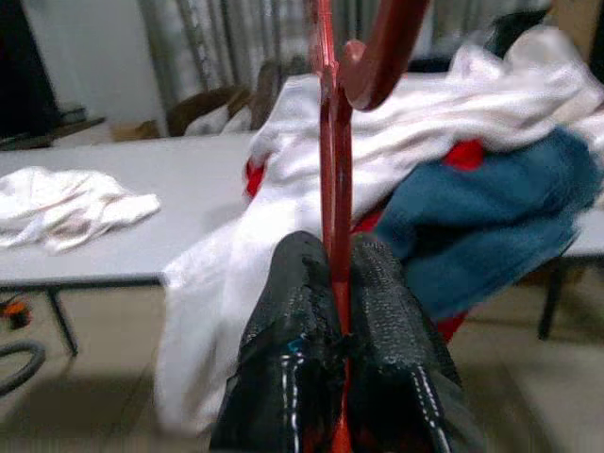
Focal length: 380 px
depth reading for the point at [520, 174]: 362 mm
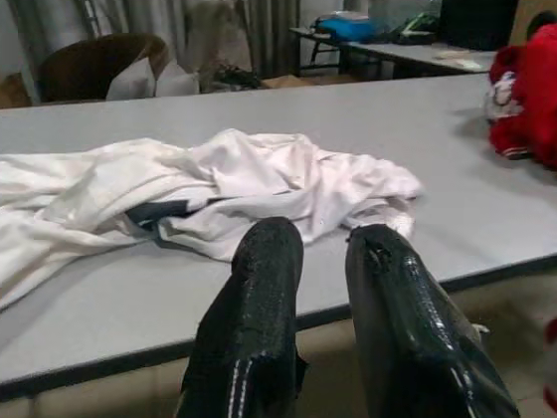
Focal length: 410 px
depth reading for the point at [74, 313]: 304 mm
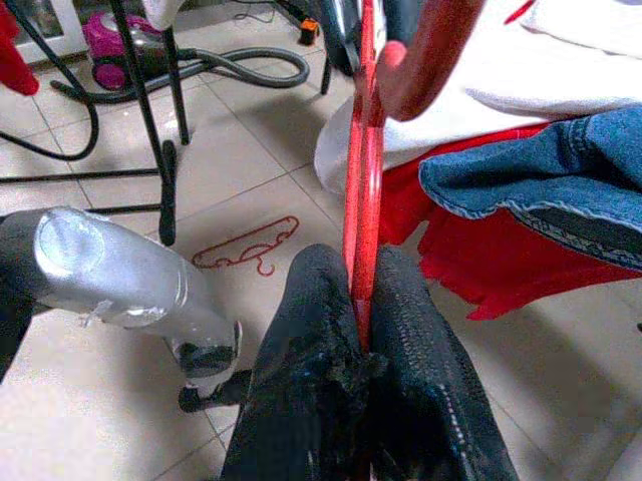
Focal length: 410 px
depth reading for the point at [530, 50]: 306 mm
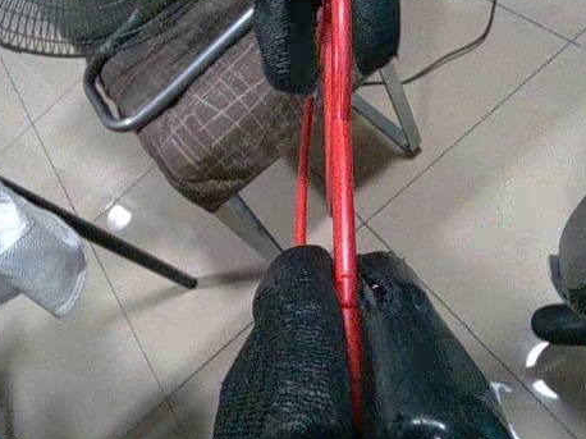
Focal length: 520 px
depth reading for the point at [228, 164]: 787 mm
